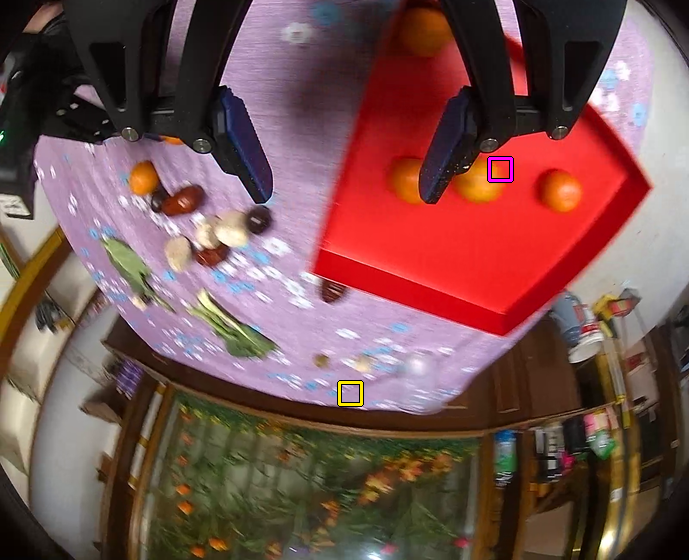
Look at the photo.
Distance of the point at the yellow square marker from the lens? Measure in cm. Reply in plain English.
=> The point at the yellow square marker sits about 55.6 centimetres away.
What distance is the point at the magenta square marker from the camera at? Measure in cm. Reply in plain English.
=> 16.6 centimetres.
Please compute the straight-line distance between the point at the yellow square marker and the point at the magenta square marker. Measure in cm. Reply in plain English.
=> Around 53.8 centimetres, point to point.
